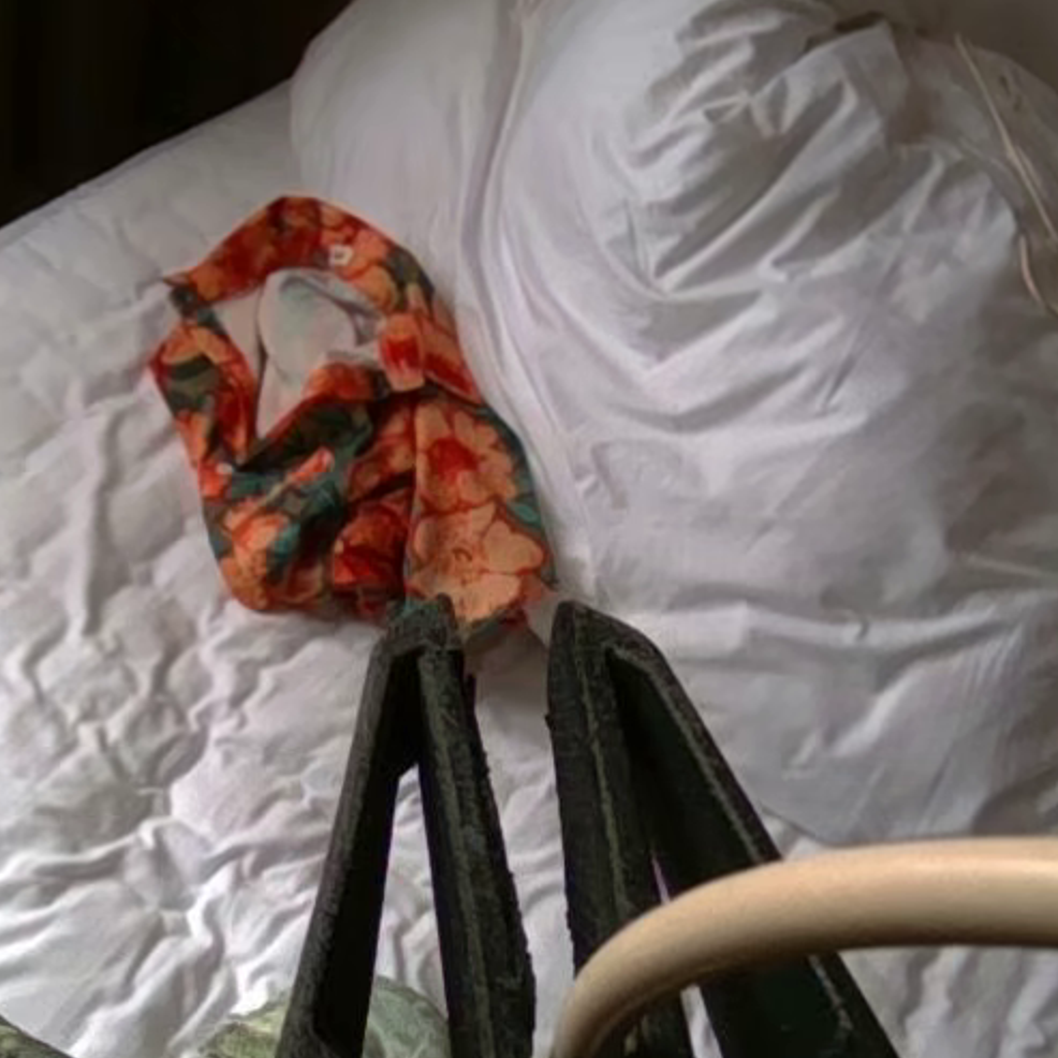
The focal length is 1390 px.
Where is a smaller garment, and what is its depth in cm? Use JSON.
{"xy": [361, 466], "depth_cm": 98.1}
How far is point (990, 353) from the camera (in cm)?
91.0
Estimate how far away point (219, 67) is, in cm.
207.8
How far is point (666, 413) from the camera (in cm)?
96.7
